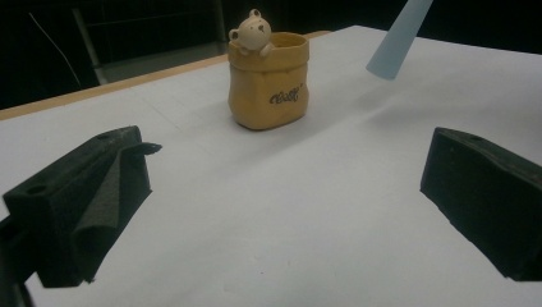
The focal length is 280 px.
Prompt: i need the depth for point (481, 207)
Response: ~77 mm

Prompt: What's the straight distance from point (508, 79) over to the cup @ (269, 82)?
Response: ~509 mm

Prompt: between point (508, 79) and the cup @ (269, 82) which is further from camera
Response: point (508, 79)

